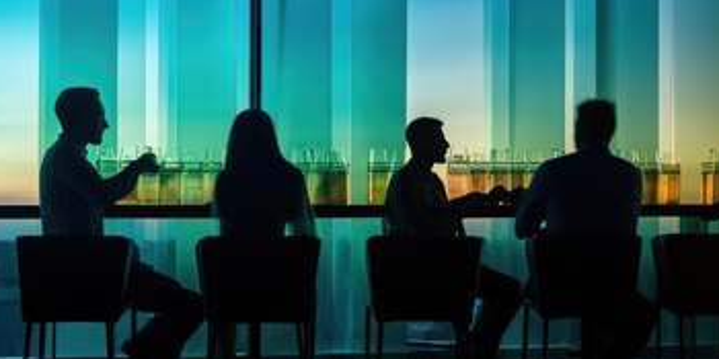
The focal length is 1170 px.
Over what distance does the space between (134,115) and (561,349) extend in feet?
8.25

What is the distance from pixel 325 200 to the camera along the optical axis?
5929 mm

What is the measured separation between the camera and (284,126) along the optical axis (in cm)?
601

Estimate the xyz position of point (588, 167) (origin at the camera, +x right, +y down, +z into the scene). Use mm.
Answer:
(1009, -54, 5121)

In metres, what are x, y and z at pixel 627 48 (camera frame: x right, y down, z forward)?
(1.44, -0.71, 6.22)

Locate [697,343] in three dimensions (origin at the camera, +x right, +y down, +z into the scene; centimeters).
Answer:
(182, 89, 622)

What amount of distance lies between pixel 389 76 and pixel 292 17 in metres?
0.58

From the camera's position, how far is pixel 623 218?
5161 millimetres

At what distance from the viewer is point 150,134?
5.98 metres

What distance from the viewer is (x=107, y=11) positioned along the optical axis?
5.94 meters

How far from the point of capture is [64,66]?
19.3ft

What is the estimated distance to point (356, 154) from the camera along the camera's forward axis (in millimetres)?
6081

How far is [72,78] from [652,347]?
11.0 ft

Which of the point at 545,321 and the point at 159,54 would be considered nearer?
the point at 545,321

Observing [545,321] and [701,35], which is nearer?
[545,321]

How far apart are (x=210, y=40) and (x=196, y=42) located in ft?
0.24

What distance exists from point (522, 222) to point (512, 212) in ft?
1.11

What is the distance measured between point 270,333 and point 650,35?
8.39 ft

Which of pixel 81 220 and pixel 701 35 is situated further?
pixel 701 35

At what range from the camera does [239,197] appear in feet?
17.2

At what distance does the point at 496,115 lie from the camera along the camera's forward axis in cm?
619
